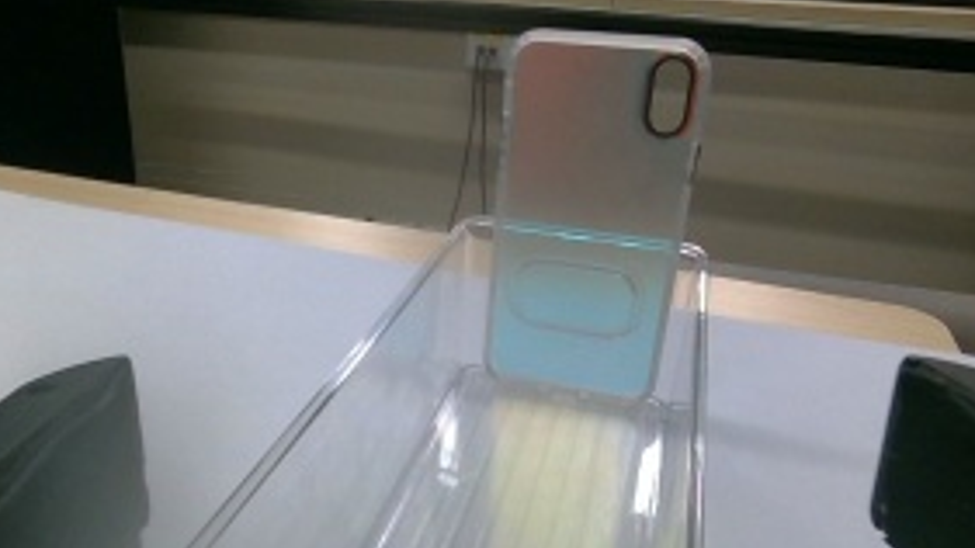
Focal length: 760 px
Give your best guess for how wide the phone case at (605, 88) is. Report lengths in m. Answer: 0.072 m
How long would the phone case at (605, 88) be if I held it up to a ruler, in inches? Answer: 5.7 in
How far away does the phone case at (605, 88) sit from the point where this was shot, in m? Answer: 0.277 m
